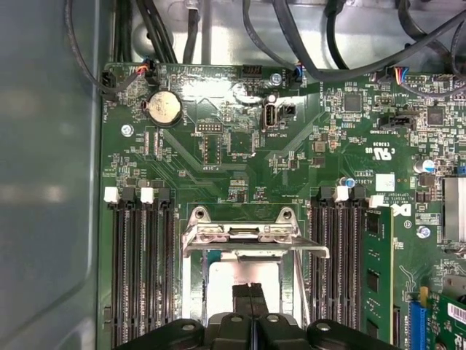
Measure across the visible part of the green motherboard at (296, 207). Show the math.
True span ≈ 22.3 cm
Edges: (101, 207), (443, 207)
Apparent span = 443 − 101 = 342 px
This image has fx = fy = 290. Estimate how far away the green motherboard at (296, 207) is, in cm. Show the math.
Distance from the camera = focal length × true span / apparent span = 290 × 22.3 / 342 = 18.9 cm
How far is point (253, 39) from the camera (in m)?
0.139
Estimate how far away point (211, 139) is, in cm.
18.5
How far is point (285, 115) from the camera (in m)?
0.181
